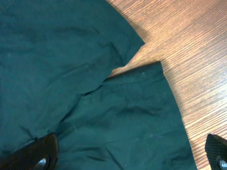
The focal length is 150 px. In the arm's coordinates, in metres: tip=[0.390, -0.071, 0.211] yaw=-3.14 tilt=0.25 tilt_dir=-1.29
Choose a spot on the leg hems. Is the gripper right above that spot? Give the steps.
Leg hems: pixel (151, 71)
Where the gripper would land: (143, 82)
Offset right in the image ≈ 0.015 m
Offset up in the image ≈ 0.021 m
Image right, in the arm's axes = (cos(yaw), sin(yaw)) = (cos(-3.14), sin(-3.14)) = (-1.000, -0.002)
Image up, in the arm's axes = (-sin(yaw), cos(yaw)) = (0.002, -1.000)
Move = offset right · image right + offset up · image up = 0.015 · (-1.000, -0.002) + 0.021 · (0.002, -1.000) = (-0.015, -0.021) m
Goal = tip + move = (0.390, -0.071) + (-0.015, -0.021) = (0.375, -0.092) m
Length of the move = √((-0.015)² + (-0.021)²) = 0.026 m
Lined up (within 0.02 m)? 0.026 ≥ 0.02, so no
